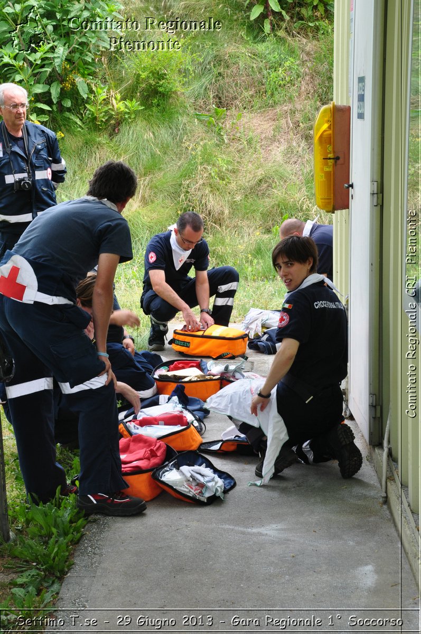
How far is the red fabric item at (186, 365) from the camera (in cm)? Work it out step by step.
Opposite edges: (168, 366), (200, 364)
Real span ≈ 27.3 cm
Span in pixels = √((200 − 168)² + (366 − 364)²) = 32 px
Focal length ≈ 650 px
Depth = focal length × real span ÷ span in pixels = 650 × 27.3 ÷ 32 = 554.5 cm
